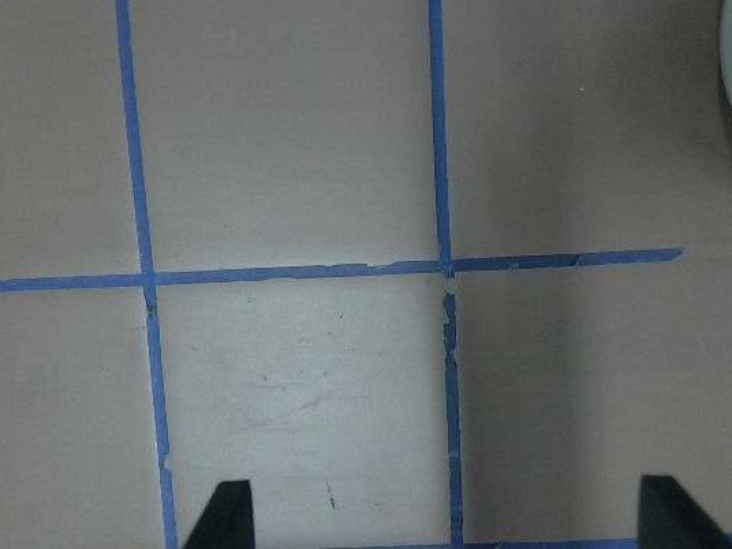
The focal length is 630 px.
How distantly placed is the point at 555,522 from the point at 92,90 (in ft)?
1.664

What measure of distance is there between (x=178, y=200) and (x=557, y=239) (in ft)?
0.985

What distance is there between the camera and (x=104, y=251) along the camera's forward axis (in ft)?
1.686

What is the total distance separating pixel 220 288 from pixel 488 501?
0.918 feet

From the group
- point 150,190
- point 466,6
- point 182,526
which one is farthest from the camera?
point 182,526

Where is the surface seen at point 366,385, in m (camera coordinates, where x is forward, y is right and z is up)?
(0.515, 0.001, -0.090)

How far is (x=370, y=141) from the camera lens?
490mm

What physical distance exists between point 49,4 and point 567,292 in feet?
1.504

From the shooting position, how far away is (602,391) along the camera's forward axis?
50.4 centimetres

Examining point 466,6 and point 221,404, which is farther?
point 221,404

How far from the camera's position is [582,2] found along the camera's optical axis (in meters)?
0.466

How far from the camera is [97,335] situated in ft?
1.717

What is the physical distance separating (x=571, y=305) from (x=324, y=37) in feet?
0.928

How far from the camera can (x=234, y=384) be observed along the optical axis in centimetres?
52.2

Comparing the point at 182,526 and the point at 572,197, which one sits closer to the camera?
the point at 572,197

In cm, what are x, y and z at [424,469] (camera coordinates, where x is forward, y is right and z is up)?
(52.2, 4.8, -16.0)

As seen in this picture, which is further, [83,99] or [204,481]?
[204,481]

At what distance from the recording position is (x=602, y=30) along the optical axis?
1.536 feet

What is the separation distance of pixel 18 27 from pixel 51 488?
0.373 meters

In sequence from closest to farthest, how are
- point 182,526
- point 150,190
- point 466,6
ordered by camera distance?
point 466,6
point 150,190
point 182,526

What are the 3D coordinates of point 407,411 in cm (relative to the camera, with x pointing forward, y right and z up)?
(51.6, 3.4, -11.2)

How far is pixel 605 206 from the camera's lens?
0.485m

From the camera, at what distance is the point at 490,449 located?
51.6 centimetres
